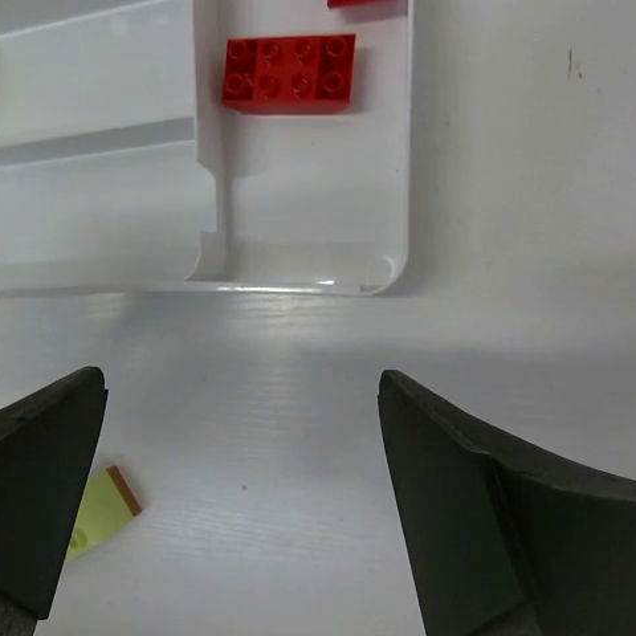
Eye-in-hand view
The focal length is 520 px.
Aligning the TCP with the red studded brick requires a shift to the right.
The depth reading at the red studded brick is 24.6 centimetres.
